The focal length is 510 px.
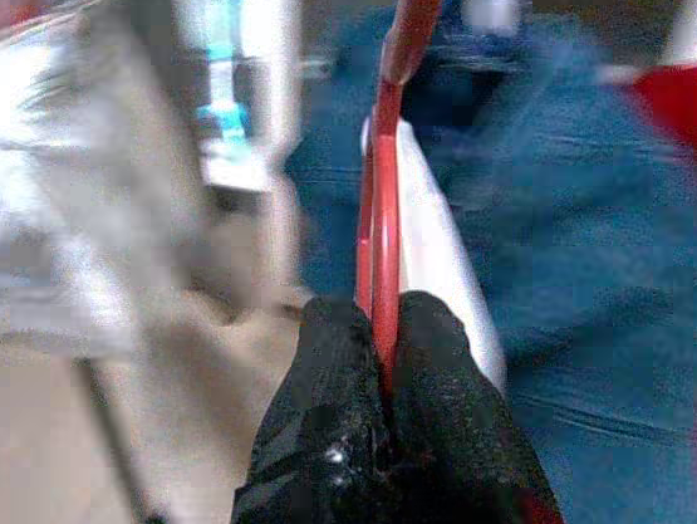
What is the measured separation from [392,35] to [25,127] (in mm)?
278

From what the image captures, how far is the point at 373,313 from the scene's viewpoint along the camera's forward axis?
0.082 meters

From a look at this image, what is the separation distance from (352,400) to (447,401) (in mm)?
12

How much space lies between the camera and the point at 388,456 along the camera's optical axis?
0.064 metres

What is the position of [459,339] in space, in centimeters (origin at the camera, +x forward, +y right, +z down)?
(7.7, 1.6, 1.2)

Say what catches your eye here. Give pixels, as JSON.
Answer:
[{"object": "red hanger", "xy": [383, 192]}]

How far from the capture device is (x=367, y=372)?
0.232ft

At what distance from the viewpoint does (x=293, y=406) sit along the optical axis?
0.065m

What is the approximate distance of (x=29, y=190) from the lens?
27.6 cm

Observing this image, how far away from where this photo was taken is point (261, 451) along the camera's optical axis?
6.2cm

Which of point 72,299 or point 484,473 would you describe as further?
point 72,299

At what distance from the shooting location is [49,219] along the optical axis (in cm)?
28.8

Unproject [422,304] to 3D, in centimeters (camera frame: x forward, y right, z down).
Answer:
(8.6, 1.2, 0.7)

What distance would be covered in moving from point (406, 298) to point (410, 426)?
0.092 feet

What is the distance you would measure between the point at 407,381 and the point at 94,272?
0.970 ft

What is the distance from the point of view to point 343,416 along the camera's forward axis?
0.200ft

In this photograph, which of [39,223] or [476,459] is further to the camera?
[39,223]
